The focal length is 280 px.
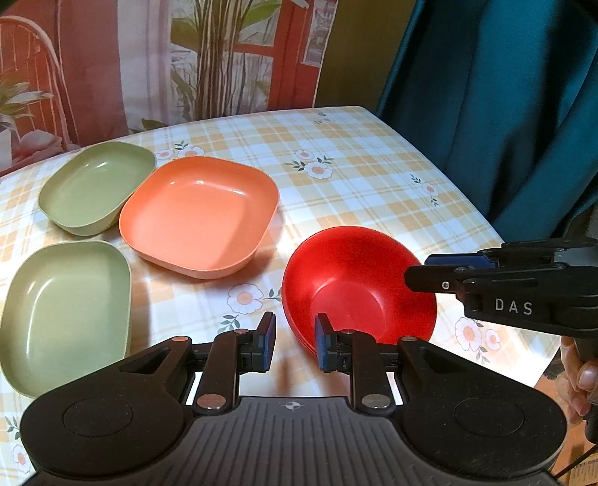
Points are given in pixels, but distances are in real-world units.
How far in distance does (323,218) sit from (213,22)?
0.39 meters

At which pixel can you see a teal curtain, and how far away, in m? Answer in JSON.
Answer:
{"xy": [505, 112], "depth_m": 0.277}

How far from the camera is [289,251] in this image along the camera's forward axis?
27.9cm

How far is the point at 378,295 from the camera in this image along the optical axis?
223mm

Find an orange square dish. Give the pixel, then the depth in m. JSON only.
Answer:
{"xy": [202, 217], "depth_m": 0.283}

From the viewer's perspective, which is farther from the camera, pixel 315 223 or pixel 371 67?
pixel 371 67

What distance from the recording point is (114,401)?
5.1cm

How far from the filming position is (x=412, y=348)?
0.09 metres

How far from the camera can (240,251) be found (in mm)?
265

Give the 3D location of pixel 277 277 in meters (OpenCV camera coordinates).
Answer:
(-0.015, 0.024, 0.258)

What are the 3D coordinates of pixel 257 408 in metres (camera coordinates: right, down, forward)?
(-0.008, 0.037, 0.058)

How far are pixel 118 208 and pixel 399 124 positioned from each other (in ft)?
1.88

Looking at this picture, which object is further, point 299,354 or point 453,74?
point 453,74

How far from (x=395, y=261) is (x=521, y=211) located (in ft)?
0.98

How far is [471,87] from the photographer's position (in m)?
0.31

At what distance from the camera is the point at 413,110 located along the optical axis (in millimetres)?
495

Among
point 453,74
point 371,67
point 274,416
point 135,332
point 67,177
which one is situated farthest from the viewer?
point 371,67

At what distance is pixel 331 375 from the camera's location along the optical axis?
20.8 centimetres

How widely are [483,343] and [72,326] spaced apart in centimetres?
40.8
